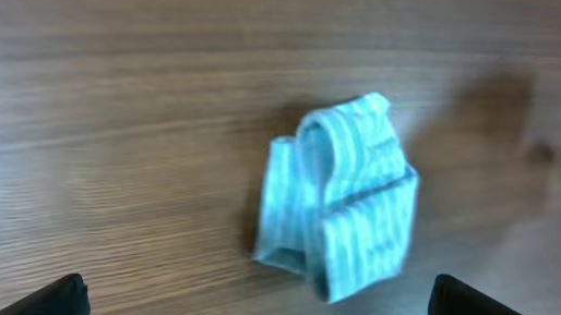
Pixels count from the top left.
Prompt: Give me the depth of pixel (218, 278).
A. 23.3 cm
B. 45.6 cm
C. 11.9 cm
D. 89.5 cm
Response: A.

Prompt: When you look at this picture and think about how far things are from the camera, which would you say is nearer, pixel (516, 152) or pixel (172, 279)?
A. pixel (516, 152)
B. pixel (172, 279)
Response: B.

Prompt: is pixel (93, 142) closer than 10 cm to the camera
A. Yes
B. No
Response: B.

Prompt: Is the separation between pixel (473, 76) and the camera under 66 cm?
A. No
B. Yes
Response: B.

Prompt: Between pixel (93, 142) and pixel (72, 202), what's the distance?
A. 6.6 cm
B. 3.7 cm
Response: B.

